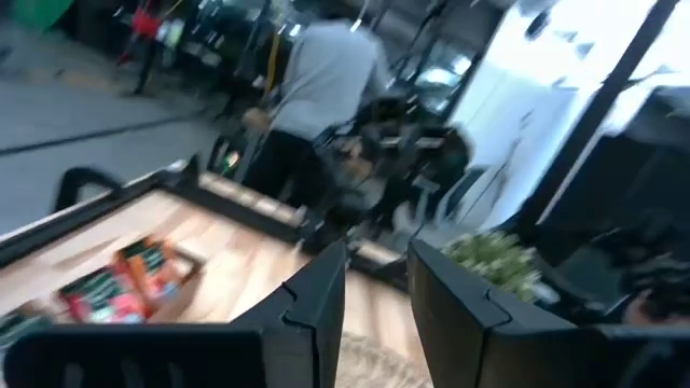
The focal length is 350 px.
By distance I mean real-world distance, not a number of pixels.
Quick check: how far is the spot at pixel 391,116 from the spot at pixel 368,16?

3.40 m

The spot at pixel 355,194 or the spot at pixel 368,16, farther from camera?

the spot at pixel 368,16

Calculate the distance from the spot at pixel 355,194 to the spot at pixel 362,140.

0.14 m

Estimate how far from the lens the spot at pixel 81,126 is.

2.43 m

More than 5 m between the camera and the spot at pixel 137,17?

no

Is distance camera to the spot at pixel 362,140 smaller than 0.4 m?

no

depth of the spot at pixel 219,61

3.56 m

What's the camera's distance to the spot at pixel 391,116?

0.61 m

